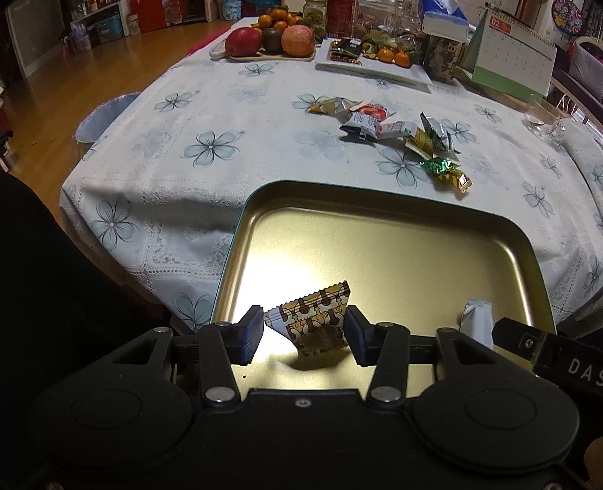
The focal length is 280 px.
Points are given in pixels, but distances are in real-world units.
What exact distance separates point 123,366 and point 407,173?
1.132 feet

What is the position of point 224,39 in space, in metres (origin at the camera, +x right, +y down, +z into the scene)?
(-0.213, -0.550, 0.577)

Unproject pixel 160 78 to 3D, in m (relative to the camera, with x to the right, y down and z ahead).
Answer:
(-0.319, -0.371, 0.481)

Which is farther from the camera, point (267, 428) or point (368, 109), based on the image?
point (368, 109)

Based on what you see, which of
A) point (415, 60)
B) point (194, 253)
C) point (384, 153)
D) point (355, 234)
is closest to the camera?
point (355, 234)

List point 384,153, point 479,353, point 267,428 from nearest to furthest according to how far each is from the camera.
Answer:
1. point 267,428
2. point 479,353
3. point 384,153

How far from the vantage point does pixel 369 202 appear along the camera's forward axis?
0.271 meters

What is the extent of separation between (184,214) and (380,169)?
0.246 m

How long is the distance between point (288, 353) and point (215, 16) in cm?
283.5

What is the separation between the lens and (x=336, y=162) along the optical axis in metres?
0.334

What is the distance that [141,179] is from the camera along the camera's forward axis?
0.306 metres

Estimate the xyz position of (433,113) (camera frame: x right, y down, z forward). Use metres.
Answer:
(0.237, -0.243, 0.433)

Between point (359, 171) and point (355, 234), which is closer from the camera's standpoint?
point (355, 234)

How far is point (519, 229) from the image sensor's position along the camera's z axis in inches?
9.79

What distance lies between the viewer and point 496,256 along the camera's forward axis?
0.866 feet

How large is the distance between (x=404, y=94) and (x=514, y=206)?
0.984ft

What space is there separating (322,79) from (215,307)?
0.464 metres

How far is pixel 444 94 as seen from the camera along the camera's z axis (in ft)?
1.612

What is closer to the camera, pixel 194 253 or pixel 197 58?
pixel 194 253

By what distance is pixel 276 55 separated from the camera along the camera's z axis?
537 mm

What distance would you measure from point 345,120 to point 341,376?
34.8 cm

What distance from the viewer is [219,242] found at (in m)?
0.315

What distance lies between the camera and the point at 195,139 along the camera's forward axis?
1.153 ft
